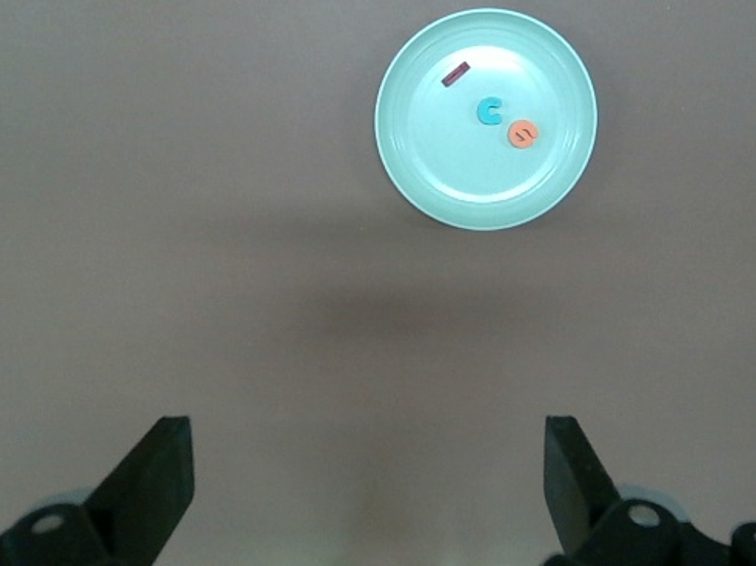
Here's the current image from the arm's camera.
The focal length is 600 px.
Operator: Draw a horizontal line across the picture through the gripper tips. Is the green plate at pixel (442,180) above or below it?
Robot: Above
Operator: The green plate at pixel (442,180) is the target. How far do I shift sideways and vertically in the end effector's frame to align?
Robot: Right: 4.2 cm and up: 4.9 cm
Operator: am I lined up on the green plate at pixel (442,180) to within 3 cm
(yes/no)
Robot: No
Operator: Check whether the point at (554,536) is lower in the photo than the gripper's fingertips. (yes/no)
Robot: Yes
